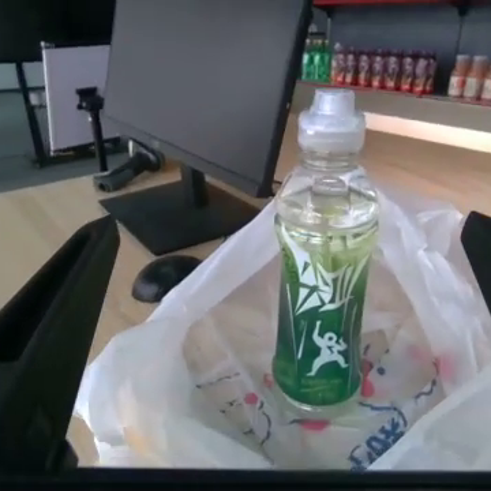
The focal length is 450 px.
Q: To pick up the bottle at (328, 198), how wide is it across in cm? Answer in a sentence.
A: For the bottle at (328, 198), the width is 5.5 cm.
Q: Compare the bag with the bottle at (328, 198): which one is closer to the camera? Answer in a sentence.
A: Between the bag and the bottle at (328, 198), the one more in the foreground is the bottle.
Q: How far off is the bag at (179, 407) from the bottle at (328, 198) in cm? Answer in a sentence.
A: The actual distance between the bottle at (328, 198) and the bag at (179, 407) is close to 18.1 cm.
